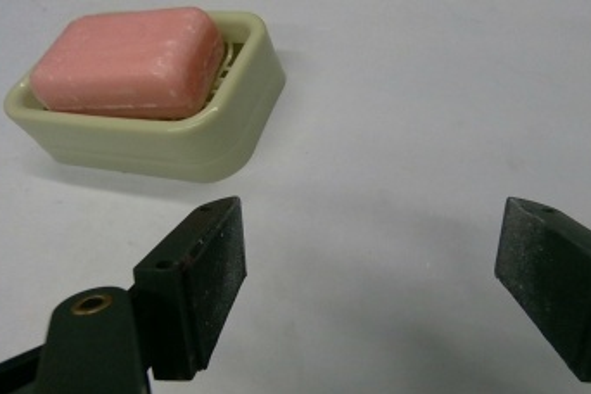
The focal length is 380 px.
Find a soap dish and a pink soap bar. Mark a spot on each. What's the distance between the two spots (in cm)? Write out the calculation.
Soap dish: at (196, 149), depth: about 16.0 cm
Pink soap bar: at (128, 64), depth: about 16.0 cm
Offset across the image: about 4.7 cm
Depth offset = 16.0 - 16.0 = 0.0 cm
Straight-line distance = sqrt(offset across the image^2 + depth offset^2) = sqrt(4.7^2 + 0.0^2) = 4.7 cm
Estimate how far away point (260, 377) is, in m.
0.128
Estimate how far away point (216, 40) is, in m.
0.182
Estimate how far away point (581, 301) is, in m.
0.073
